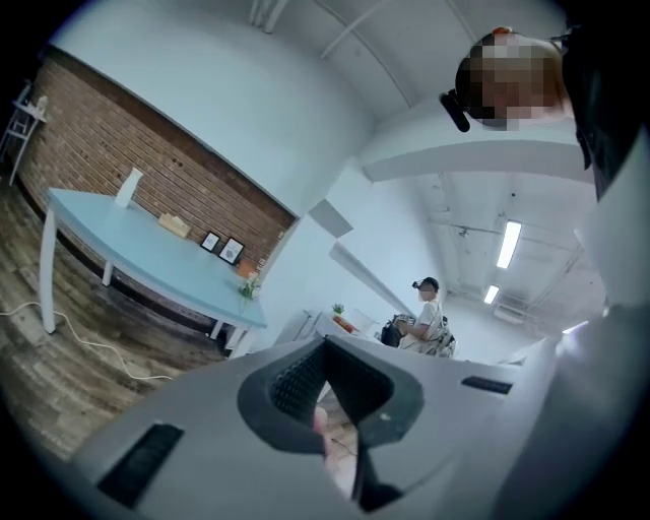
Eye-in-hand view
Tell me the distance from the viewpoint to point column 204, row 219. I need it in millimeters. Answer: Roughly 1053 mm from the viewpoint.
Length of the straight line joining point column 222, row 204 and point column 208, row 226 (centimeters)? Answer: 22.5 cm
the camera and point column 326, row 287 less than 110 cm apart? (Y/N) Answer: N
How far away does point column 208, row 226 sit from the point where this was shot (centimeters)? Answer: 108.2 cm.
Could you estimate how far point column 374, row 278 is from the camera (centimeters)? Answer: Around 224.7 cm.
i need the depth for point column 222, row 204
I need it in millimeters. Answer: The depth is 1107 mm.
